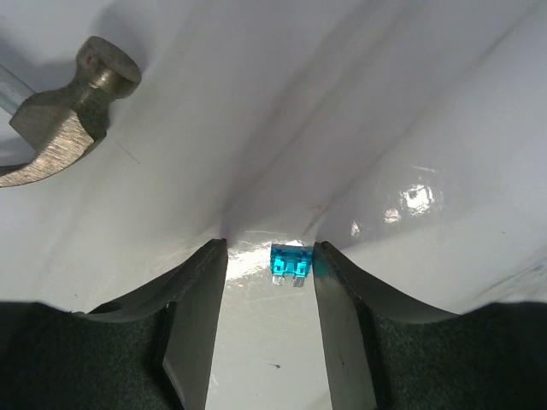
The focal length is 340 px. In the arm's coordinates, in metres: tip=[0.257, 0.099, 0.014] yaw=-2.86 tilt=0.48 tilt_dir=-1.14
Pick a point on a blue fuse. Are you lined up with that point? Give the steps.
Blue fuse: pixel (289, 260)
Going straight down, the gripper lands at: (263, 244)
Gap right in the image ~ 0.012 m
Gap up in the image ~ -0.006 m
Image right, in the arm's axes = (cos(yaw), sin(yaw)) = (cos(-2.86), sin(-2.86)) = (-0.961, -0.278)
Image up, in the arm's axes = (-sin(yaw), cos(yaw)) = (0.278, -0.961)
Move = gap right * image right + gap up * image up = 0.012 * (-0.961, -0.278) + (-0.006) * (0.278, -0.961) = (-0.013, 0.002) m
Goal = tip + move = (0.257, 0.099) + (-0.013, 0.002) = (0.244, 0.101) m
Length of the move = sqrt((-0.013)**2 + 0.002**2) = 0.013 m
Lined up (within 0.02 m)? 0.013 < 0.02, so yes
